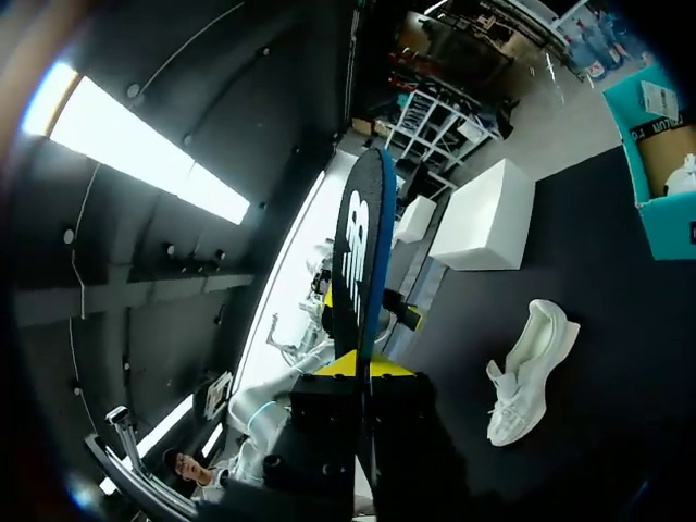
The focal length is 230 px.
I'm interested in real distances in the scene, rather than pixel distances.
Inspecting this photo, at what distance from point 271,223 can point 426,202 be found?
160.48 inches

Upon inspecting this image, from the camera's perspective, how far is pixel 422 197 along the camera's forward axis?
158.9 cm

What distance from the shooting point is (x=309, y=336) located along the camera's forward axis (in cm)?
189.3

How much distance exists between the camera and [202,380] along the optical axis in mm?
3578

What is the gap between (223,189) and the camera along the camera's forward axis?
1.698 metres

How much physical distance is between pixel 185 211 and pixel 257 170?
1750 millimetres

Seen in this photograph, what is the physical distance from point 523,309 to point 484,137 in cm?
336.4

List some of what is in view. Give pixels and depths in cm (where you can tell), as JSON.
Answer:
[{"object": "shoe", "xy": [524, 369], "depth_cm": 27.6}, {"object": "insole", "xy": [359, 246]}]

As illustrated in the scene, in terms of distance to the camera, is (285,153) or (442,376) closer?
(442,376)

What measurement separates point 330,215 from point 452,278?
4290mm

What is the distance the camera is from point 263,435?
1.250ft

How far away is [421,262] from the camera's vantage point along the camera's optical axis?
1.407 m

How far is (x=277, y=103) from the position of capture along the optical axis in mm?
2854

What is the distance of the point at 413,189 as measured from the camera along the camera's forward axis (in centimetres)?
343.5

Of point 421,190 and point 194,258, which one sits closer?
point 194,258

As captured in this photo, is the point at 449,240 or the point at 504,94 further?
the point at 504,94

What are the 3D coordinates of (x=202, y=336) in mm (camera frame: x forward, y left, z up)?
(3827, 3450, -1471)

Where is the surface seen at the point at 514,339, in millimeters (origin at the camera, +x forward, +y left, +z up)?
(436, -355, -171)
